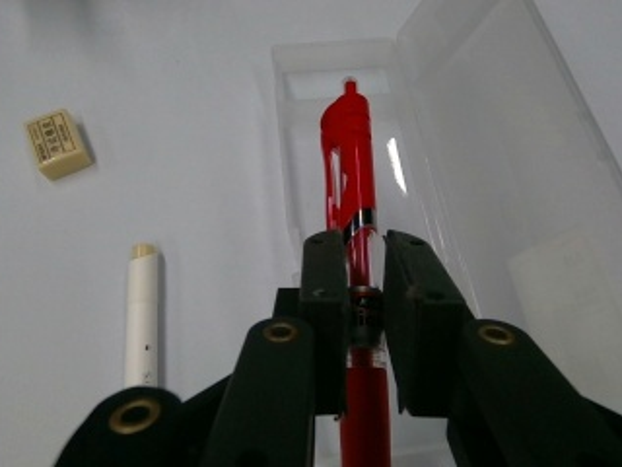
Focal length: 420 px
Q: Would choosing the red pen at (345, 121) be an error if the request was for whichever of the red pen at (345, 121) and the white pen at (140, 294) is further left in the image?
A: yes
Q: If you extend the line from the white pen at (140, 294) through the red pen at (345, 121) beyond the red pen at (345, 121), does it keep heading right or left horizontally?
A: right
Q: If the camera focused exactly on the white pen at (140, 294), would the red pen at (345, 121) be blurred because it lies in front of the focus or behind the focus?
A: in front of the focus
